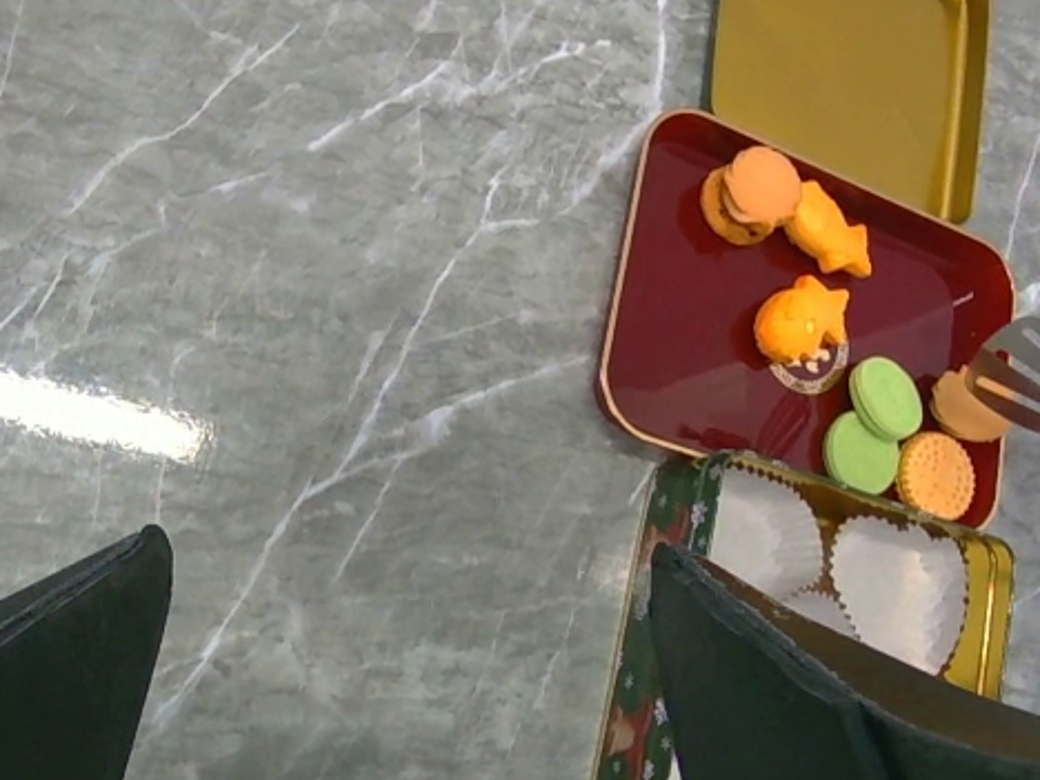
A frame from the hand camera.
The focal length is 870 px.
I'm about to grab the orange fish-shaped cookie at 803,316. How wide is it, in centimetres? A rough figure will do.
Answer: approx. 3 cm
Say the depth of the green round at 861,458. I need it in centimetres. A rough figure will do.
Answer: approx. 44 cm
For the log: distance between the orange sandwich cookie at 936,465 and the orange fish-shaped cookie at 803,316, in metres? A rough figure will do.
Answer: approx. 0.11 m
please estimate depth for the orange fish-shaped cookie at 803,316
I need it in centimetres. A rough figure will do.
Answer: approx. 42 cm
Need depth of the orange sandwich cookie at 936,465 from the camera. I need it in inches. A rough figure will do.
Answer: approx. 18 in
